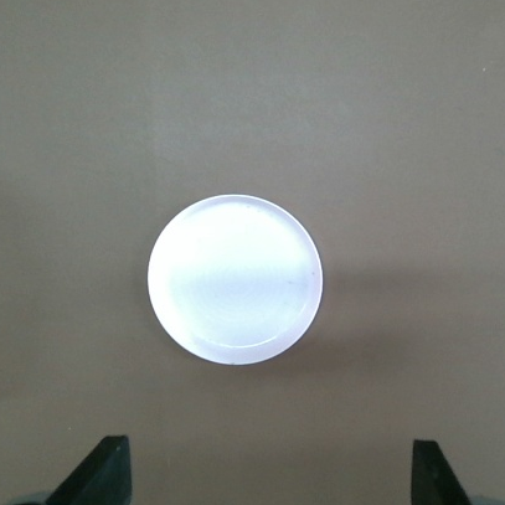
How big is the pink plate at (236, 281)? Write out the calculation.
Actual span ~ 18.6 cm
Opposite edges: (148, 280), (323, 280)
Span in pixels = 323 - 148 = 175 px
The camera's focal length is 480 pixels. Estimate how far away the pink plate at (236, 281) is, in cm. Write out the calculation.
Depth = focal length * actual span / span in pixels = 480 * 18.6 / 175 = 51.0 cm
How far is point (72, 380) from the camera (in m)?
0.54
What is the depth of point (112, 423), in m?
0.55
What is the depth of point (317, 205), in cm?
51.9
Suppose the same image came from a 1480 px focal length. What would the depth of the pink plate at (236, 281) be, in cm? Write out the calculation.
Depth = focal length * actual span / span in pixels = 1480 * 18.6 / 175 = 157.3 cm
